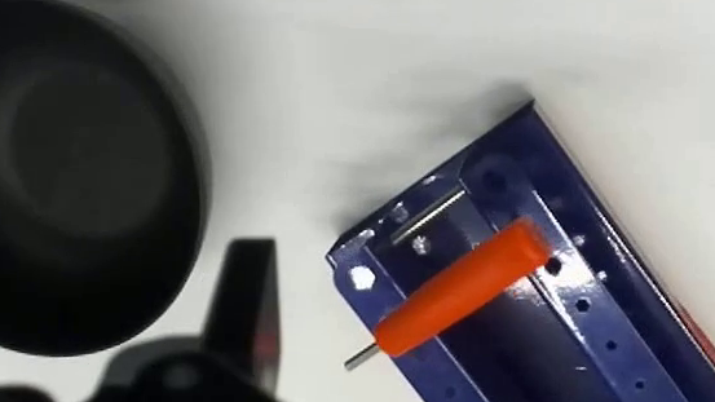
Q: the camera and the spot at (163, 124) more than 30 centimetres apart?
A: yes
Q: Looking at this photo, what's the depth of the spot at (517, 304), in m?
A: 0.477 metres
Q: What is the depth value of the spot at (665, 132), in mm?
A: 473 millimetres
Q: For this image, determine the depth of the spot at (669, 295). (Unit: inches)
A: 18.8 inches
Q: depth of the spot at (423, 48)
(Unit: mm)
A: 493 millimetres
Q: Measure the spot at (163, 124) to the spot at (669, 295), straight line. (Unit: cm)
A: 28.4 centimetres
